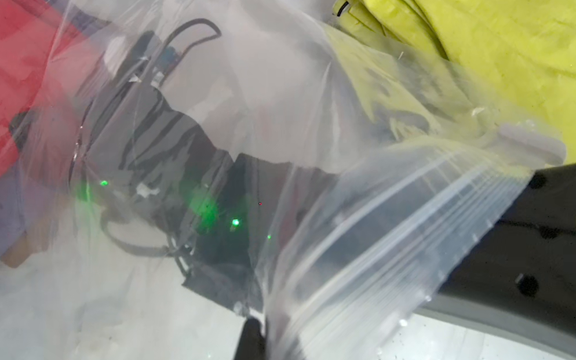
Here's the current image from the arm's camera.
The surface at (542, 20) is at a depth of 354 millimetres.
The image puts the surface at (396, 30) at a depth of 348 millimetres.
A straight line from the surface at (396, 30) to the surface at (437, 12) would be 37 millimetres long.
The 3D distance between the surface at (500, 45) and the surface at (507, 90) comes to 42 millimetres.
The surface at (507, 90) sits 321 millimetres from the camera.
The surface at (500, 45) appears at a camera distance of 334 millimetres.
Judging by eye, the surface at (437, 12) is 337 millimetres from the camera.
